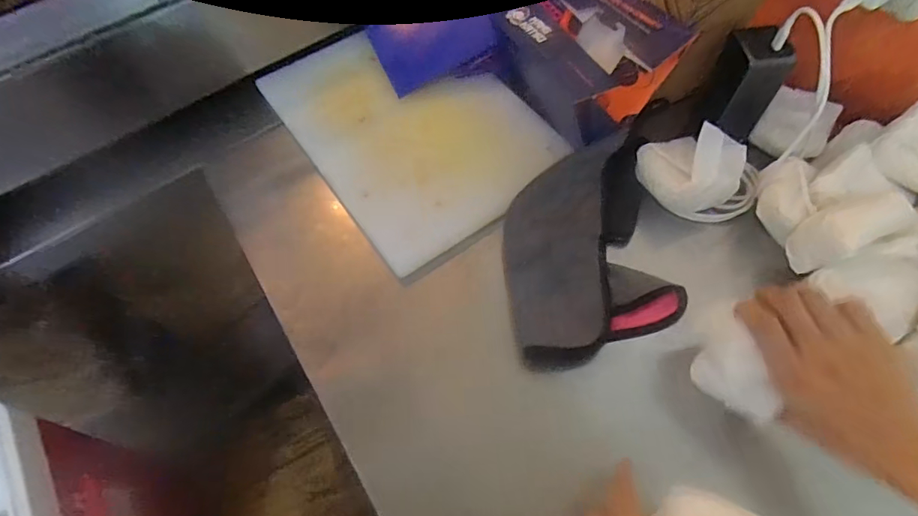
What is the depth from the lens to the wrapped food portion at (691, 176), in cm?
52.2
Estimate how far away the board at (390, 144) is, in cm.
61.2
